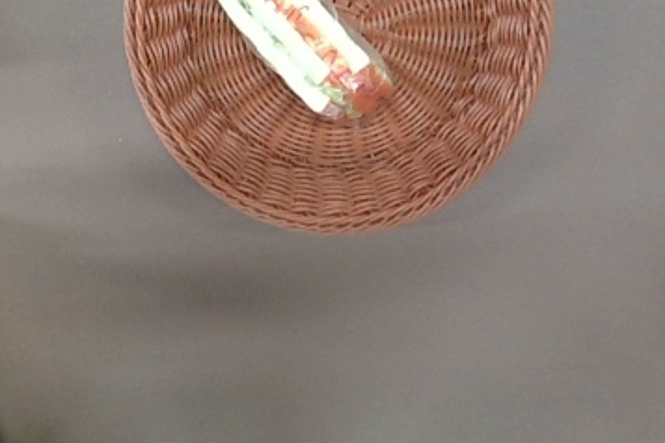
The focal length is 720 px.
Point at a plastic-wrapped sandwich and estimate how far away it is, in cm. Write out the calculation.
Location: (325, 62)
Edges: (269, 62), (327, 5)
Size in pixels = √((327 - 269)² + (62 - 5)²) = 81 px
Actual size ≈ 5.1 cm
Depth = focal length × actual size / size in pixels = 720 × 5.1 / 81 = 45.3 cm
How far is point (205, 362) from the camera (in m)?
0.651
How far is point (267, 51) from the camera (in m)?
0.462
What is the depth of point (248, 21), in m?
0.480
